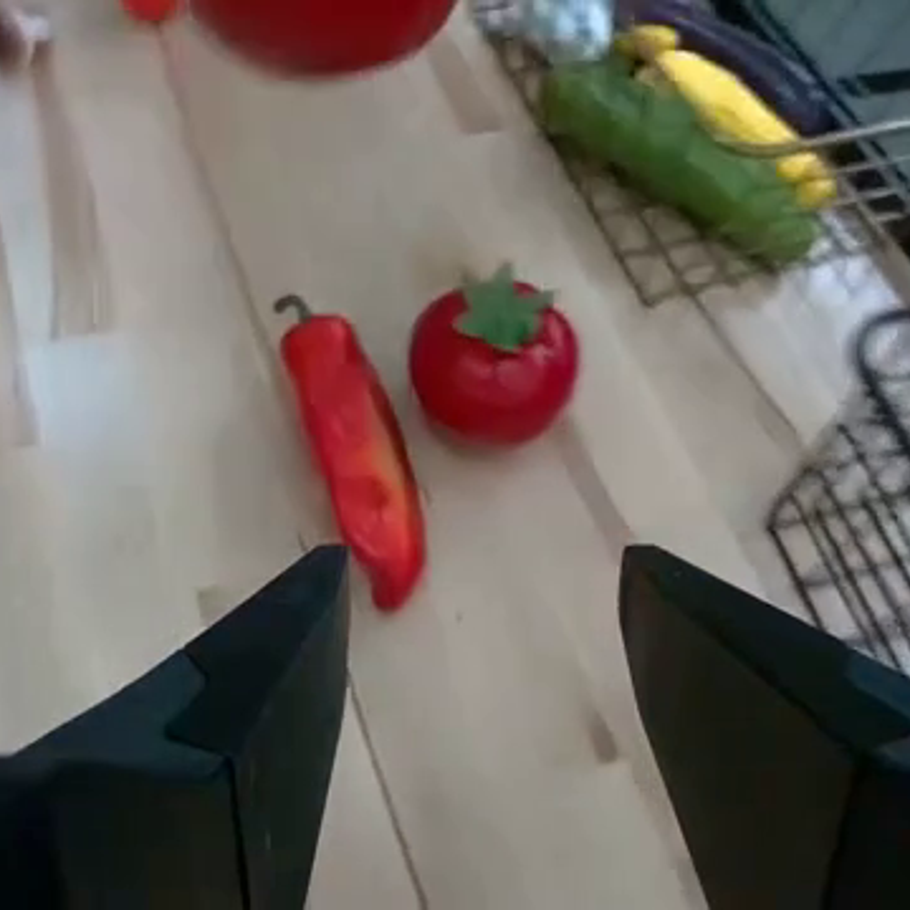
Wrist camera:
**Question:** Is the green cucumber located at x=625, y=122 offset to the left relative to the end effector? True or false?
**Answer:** False

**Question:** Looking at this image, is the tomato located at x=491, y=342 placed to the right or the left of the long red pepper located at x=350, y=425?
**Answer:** Right

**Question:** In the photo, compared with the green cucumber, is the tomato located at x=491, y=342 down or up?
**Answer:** Down

